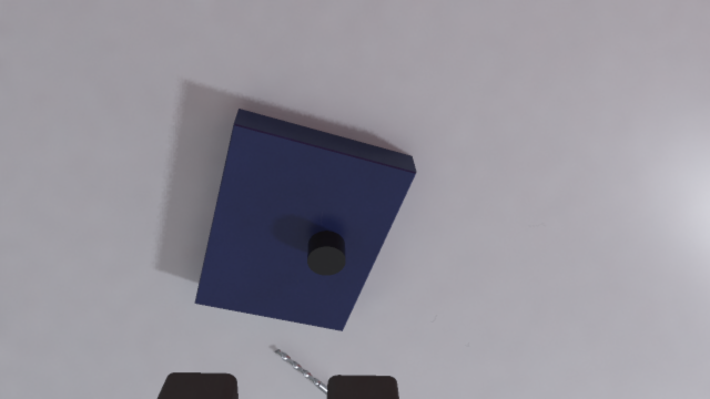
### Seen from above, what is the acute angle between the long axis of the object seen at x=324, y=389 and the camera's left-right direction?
Approx. 56°

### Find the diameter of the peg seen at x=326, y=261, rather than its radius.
Approx. 1.5 cm

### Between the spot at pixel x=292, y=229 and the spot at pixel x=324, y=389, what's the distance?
Approx. 11.7 cm

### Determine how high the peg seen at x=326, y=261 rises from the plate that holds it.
Approx. 1.0 cm

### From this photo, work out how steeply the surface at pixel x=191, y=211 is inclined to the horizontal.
Approx. 0°

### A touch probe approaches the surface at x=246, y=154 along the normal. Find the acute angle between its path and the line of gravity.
Approx. 0°

